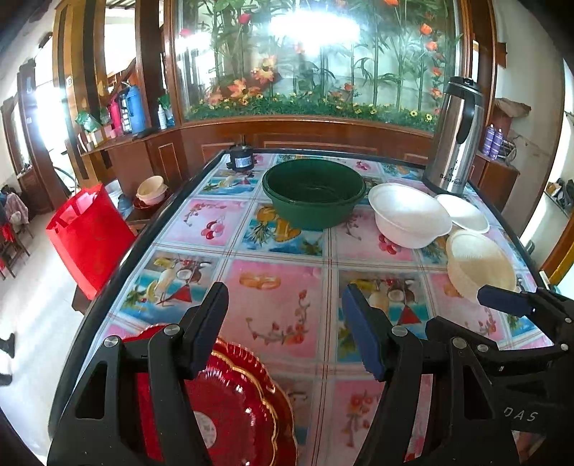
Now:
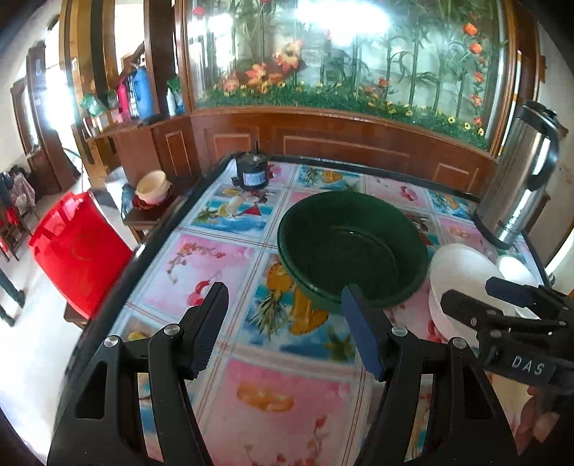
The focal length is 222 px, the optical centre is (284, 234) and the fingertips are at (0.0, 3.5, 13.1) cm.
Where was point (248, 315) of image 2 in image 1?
[245, 235]
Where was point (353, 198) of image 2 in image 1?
[315, 162]
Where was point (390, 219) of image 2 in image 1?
[341, 173]
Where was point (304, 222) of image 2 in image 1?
[280, 175]
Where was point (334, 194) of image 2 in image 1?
[302, 160]
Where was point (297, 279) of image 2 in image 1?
[280, 200]
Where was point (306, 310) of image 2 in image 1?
[285, 229]
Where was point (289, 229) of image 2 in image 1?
[270, 179]
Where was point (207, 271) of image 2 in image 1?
[214, 216]
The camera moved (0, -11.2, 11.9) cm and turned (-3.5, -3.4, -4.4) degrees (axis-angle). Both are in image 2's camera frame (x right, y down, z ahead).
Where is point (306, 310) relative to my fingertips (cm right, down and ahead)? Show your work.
Same point in image 1: (285, 229)
Lens distortion: small
Corrected for the turn = (285, 229) rotated by (3.5, 3.4, 4.4) degrees = (299, 216)
Shift in y = 216 − 310 = -94 px
Pixels from centre = 216 − 234 = -18 px
Depth = (focal length × move down − pixels from centre × move ahead) ÷ shift = (222 × (-11.2) − (-18) × 11.9) ÷ (-94) = (-2486.4 − (-214.2)) ÷ (-94) = -2272.2 ÷ (-94) = 24.2 cm
Right of the camera ≈ 2.5 cm
Down from the camera ≈ 8.8 cm
Offset = (right, down, depth) − fingertips = (2.5, 8.8, 24.2) − (0.0, 3.5, 13.1) = (2.5, 5.3, 11.1) cm
Between the fingers? no
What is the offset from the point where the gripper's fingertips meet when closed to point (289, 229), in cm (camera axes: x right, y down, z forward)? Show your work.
Same point in image 1: (270, 179)
Lens distortion: small
Corrected for the turn = (270, 179) rotated by (3.5, 3.4, 4.4) degrees = (288, 164)
Shift in y = 164 − 229 = -65 px
Pixels from centre = 164 − 234 = -70 px
Depth = (focal length × move down − pixels from centre × move ahead) ÷ shift = (222 × (-11.2) − (-70) × 11.9) ÷ (-65) = (-2486.4 − (-833)) ÷ (-65) = -1653.4 ÷ (-65) = 25.4 cm
Right of the camera = (x − centre x) × depth ÷ focal length = (289 − 284) × 25.4 ÷ 222 = 0.6 cm
Down from the camera = (y − centre y) × depth ÷ focal length = (229 − 234) × 25.4 ÷ 222 = -0.6 cm
Offset = (right, down, depth) − fingertips = (0.6, -0.6, 25.4) − (0.0, 3.5, 13.1) = (0.6, -4.1, 12.3) cm
Between the fingers? no
